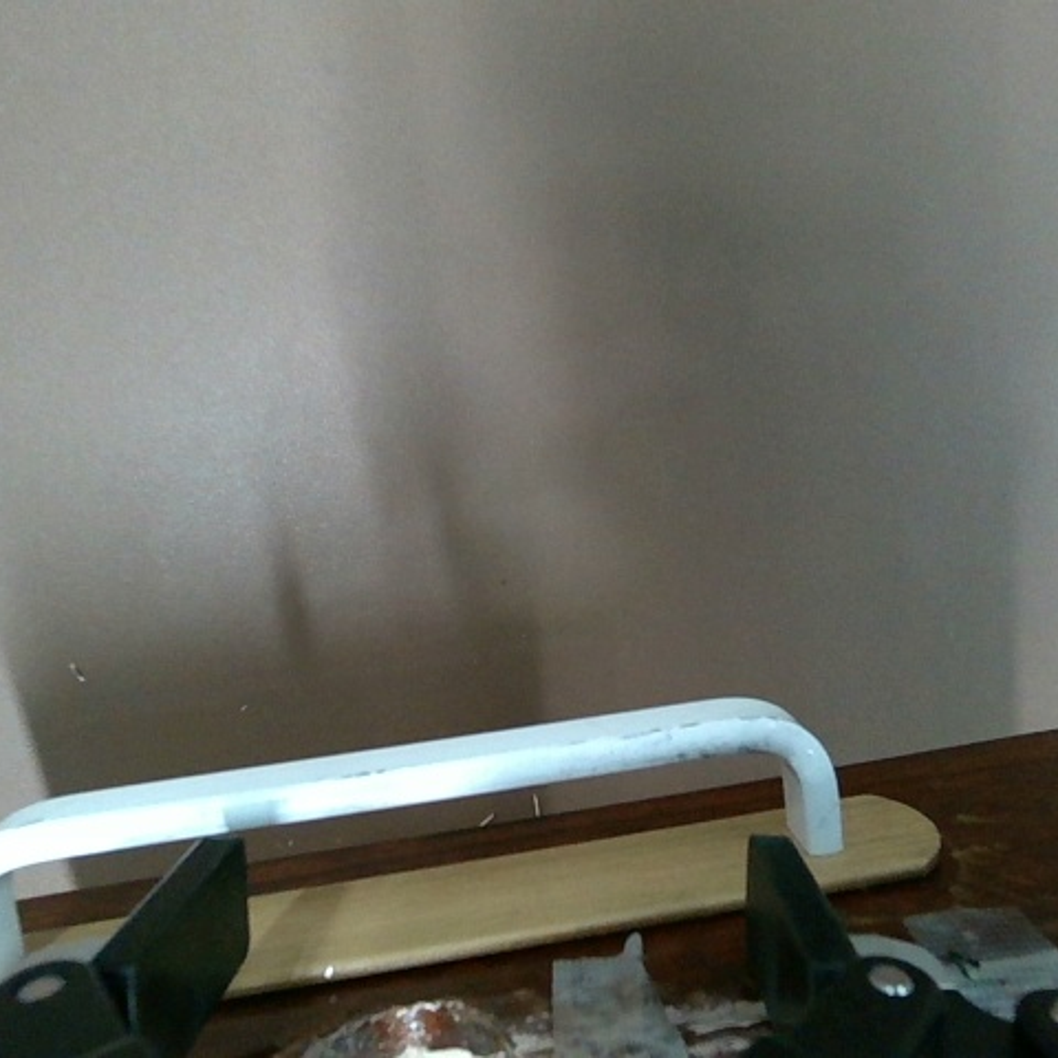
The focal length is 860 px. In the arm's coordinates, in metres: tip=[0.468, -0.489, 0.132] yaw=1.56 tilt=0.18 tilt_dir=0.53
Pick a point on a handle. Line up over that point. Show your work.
Handle: pixel (391, 774)
Spot straight below the gripper: (486, 621)
Gap right in the image ≈ -0.019 m
Gap up in the image ≈ 0.020 m, after correcting for the viewing angle (in raw pixels, the point is below the landing spot)
Image right, in the arm's axes = (cos(yaw), sin(yaw)) = (cos(1.56), sin(1.56)) = (0.011, 1.000)
Image up, in the arm's axes = (-sin(yaw), cos(yaw)) = (-1.000, 0.011)
Move = gap right × image right + gap up × image up = -0.019 × (0.011, 1.000) + 0.020 × (-1.000, 0.011) = (-0.020, -0.019) m
Target = tip + move = (0.468, -0.489) + (-0.020, -0.019) = (0.448, -0.508) m
Length of the move = √((-0.020)² + (-0.019)²) = 0.028 m
Already lined up (within 0.02 m)? 0.028 ≥ 0.02, so no
